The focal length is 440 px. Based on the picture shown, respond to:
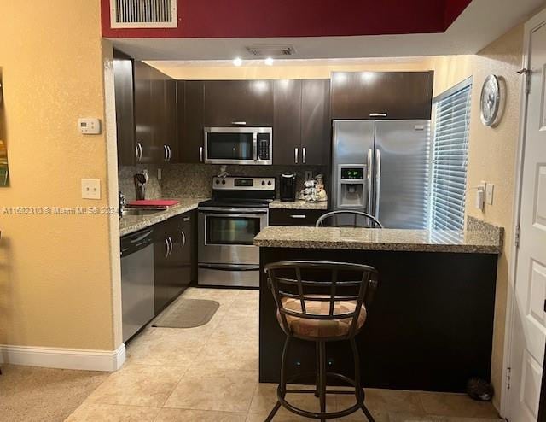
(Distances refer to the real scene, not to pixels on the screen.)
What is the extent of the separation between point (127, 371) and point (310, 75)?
3520 mm

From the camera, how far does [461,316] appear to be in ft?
8.02

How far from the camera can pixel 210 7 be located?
2.42 meters

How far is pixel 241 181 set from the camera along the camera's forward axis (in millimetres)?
5012

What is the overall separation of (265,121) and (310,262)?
10.0ft

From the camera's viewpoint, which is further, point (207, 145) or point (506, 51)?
point (207, 145)

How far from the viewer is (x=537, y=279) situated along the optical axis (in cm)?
195

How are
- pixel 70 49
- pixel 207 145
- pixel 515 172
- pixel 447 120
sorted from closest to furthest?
pixel 515 172 → pixel 70 49 → pixel 447 120 → pixel 207 145

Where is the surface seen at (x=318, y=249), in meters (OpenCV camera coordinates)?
(0.25, 0.21, 2.43)

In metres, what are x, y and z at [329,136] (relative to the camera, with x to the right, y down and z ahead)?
(0.58, -0.77, 4.50)

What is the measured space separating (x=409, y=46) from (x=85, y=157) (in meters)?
2.04

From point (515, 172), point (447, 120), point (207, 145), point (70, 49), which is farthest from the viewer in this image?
point (207, 145)

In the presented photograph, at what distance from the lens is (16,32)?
2.62m

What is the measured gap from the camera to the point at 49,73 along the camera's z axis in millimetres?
2639

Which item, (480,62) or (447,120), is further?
(447,120)

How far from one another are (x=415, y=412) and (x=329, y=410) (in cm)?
45

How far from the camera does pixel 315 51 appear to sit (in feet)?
8.80

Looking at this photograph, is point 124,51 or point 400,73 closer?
point 124,51

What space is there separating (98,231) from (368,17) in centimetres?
200

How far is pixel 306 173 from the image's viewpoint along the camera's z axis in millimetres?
5016

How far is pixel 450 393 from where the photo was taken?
98.3 inches

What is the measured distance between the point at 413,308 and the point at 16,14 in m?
2.88

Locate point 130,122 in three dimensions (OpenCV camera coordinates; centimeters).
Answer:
(-106, -66, 326)
